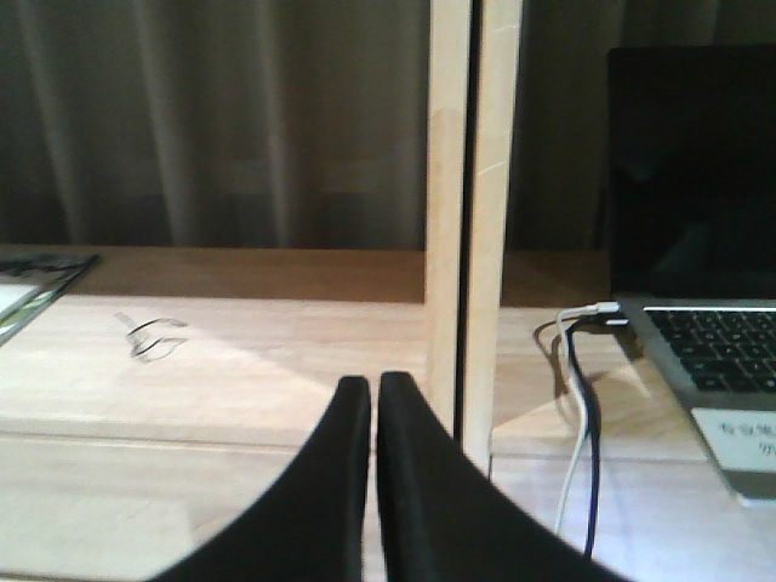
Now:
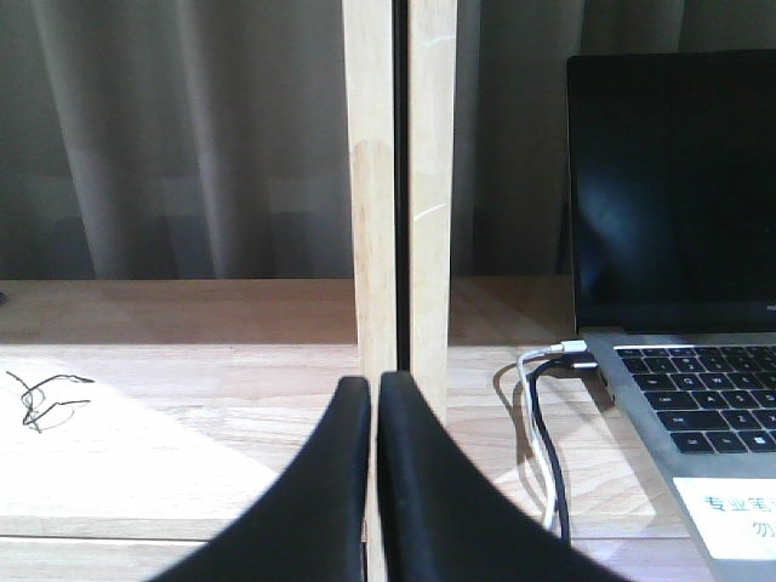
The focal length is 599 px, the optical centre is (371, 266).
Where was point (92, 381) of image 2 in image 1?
[186, 324]
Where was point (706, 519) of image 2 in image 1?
[718, 440]
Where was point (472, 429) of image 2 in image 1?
[514, 371]
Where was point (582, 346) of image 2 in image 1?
[615, 306]
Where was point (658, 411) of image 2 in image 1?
[682, 359]
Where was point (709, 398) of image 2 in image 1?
[728, 350]
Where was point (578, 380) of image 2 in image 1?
[610, 335]
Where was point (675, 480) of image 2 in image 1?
[694, 411]
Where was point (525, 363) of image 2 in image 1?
[563, 320]
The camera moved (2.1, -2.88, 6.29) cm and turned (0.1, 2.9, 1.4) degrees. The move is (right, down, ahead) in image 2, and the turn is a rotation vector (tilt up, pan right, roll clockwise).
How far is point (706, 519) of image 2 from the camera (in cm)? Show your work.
In image 1: (718, 440)
Lens distortion: small
Without the rotation = (718, 440) rotated by (-0.1, -2.9, -1.4) degrees = (683, 428)
Disparity in y = 428 − 519 = -91 px
Pixels from centre = 428 − 266 = 162 px
Depth = (focal length × move down − pixels from centre × move ahead) ÷ disparity = (599 × (-2.88) − 162 × 6.29) ÷ (-91) = (-1725.12 − 1018.98) ÷ (-91) = -2744.1 ÷ (-91) = 30.2 cm
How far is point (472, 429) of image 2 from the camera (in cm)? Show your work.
In image 1: (514, 371)
Lens distortion: small
Without the rotation = (514, 371) rotated by (-0.1, -2.9, -1.4) degrees = (485, 368)
Disparity in y = 368 − 429 = -61 px
Pixels from centre = 368 − 266 = 102 px
Depth = (focal length × move down − pixels from centre × move ahead) ÷ disparity = (599 × (-2.88) − 102 × 6.29) ÷ (-61) = (-1725.12 − 641.58) ÷ (-61) = -2366.7 ÷ (-61) = 38.8 cm
